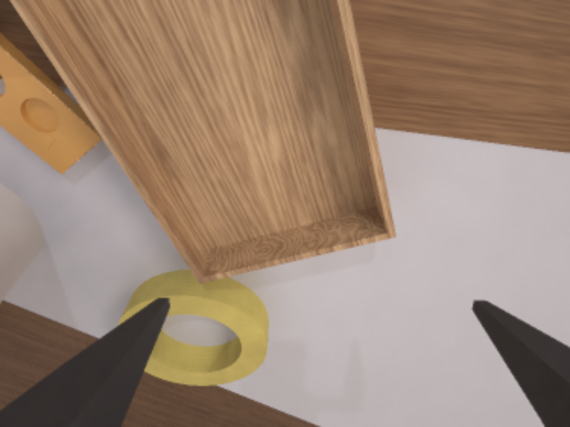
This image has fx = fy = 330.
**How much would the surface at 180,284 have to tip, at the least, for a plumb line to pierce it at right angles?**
roughly 90°

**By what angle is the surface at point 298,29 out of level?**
roughly 0°

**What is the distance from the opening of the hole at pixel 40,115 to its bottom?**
roughly 0.004 meters

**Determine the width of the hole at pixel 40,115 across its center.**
roughly 0.019 meters

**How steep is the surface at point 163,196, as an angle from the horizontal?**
roughly 90°

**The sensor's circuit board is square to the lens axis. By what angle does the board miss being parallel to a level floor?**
roughly 36°

